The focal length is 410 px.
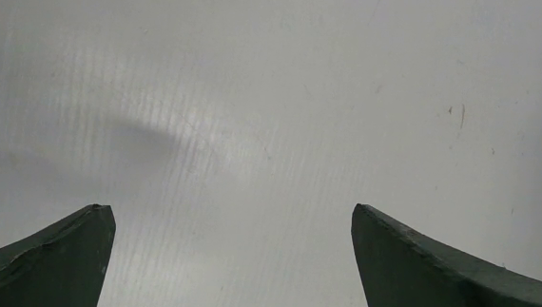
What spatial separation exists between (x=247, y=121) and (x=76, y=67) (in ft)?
0.307

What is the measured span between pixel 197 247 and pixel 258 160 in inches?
2.39

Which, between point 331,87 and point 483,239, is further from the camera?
point 483,239

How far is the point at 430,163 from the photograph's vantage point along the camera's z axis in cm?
31.8

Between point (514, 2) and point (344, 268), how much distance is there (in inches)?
9.69

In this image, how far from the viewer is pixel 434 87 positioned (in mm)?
307

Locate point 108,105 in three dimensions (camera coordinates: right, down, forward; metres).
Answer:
(-0.078, -0.023, 0.193)

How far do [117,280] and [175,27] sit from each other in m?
0.134

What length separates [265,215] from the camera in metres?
0.249

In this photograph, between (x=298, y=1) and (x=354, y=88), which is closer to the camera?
(x=298, y=1)

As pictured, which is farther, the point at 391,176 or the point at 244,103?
the point at 391,176

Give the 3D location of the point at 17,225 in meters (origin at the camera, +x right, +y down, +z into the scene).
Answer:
(-0.117, 0.033, 0.180)

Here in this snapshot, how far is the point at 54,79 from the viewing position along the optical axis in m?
0.179

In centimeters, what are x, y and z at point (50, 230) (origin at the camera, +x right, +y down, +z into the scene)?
(-6.1, 2.1, 10.8)

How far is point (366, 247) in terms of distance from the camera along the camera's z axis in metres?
0.134

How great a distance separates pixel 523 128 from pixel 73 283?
38.4cm

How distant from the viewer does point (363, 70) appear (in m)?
0.271

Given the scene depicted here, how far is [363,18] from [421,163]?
0.383 feet

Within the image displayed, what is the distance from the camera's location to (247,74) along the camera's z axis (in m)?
0.229

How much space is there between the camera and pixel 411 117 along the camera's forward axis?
30.0 cm

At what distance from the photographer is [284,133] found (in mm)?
247

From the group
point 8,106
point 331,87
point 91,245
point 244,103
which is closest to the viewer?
point 91,245

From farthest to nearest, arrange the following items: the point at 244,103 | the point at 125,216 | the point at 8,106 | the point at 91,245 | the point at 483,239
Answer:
the point at 483,239
the point at 244,103
the point at 125,216
the point at 8,106
the point at 91,245
